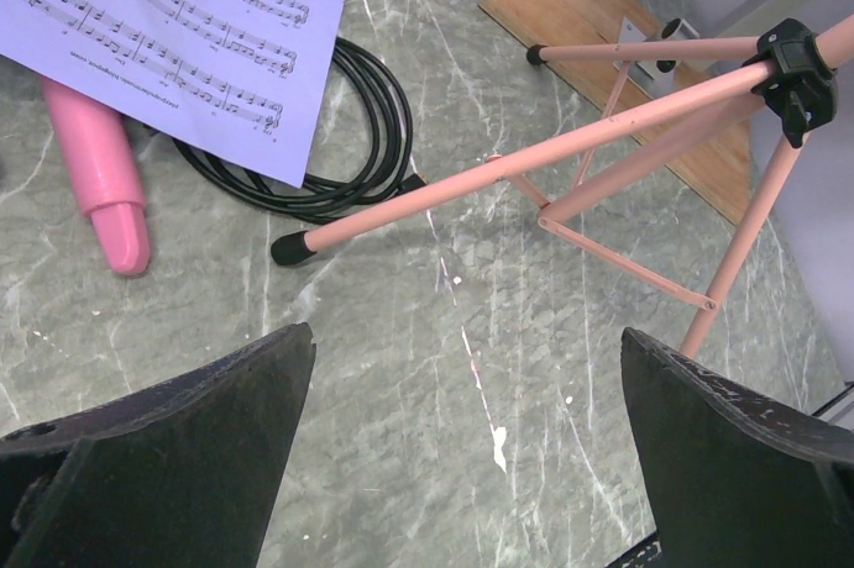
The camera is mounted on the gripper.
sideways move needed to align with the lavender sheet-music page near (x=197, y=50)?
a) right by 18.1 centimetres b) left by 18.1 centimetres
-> b
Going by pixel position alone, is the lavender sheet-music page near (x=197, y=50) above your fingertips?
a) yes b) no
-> a
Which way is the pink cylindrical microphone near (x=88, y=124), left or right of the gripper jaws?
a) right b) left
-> b
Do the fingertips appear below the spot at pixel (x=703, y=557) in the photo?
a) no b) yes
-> a
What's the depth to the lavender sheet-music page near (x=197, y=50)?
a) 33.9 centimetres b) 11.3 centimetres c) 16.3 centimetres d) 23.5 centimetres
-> a
